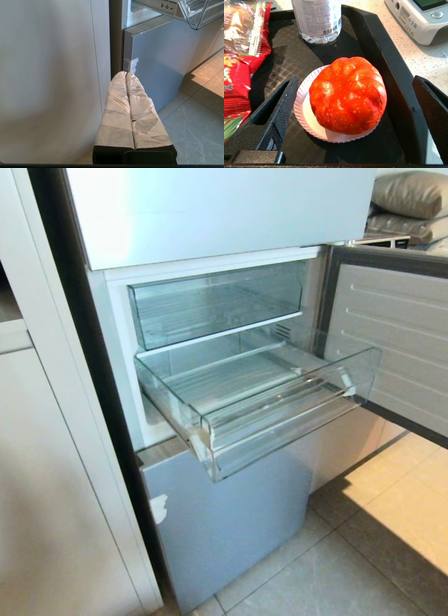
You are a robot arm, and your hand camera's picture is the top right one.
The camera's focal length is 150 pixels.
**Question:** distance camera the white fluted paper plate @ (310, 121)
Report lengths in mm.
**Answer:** 175 mm.

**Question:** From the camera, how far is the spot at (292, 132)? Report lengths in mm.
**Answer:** 182 mm.

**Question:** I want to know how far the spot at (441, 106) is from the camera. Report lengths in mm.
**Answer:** 82 mm.

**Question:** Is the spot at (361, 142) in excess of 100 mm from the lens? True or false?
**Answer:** True.

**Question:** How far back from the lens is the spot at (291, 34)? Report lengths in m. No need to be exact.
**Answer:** 0.28 m.

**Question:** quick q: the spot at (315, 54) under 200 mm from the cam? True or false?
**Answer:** False.

